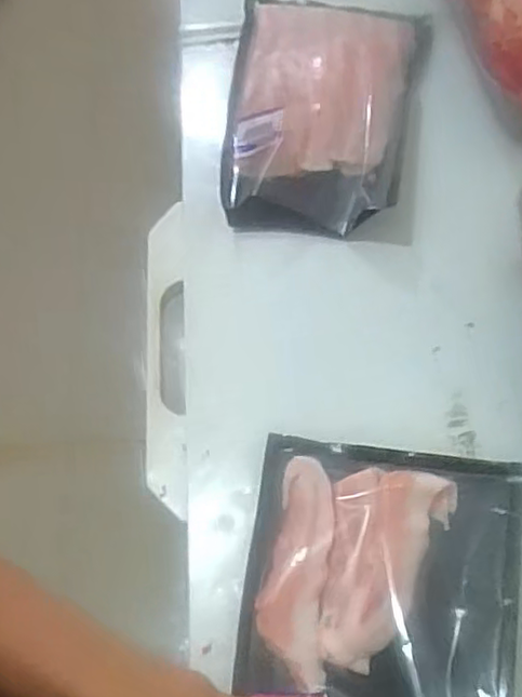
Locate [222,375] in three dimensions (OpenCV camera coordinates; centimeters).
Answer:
(-3.1, 2.5, 62.3)

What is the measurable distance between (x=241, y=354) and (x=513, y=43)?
395 millimetres

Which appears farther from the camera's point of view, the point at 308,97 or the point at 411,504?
the point at 308,97

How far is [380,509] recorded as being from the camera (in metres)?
0.521

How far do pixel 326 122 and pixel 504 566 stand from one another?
434 mm

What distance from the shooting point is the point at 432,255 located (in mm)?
643

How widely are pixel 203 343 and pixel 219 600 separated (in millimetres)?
228

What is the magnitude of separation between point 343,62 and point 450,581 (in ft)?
1.616

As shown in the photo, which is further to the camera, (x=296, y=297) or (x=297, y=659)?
(x=296, y=297)

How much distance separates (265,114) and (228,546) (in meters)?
0.400

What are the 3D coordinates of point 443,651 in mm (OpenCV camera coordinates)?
(129, 214, 474)

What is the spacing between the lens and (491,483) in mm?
526

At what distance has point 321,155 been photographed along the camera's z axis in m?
0.702

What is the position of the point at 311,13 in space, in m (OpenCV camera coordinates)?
(0.057, -0.337, 0.788)

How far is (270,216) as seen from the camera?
67.6cm

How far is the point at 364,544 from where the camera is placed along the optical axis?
0.512m

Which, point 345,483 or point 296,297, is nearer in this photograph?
point 345,483

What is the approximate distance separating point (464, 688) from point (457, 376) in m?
0.248

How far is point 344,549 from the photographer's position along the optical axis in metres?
0.513

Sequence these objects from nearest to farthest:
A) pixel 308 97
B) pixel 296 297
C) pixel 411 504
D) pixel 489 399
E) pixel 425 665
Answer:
pixel 425 665, pixel 411 504, pixel 489 399, pixel 296 297, pixel 308 97

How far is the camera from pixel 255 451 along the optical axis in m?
0.579

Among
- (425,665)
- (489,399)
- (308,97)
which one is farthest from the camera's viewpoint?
(308,97)

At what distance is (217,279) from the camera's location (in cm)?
67.6
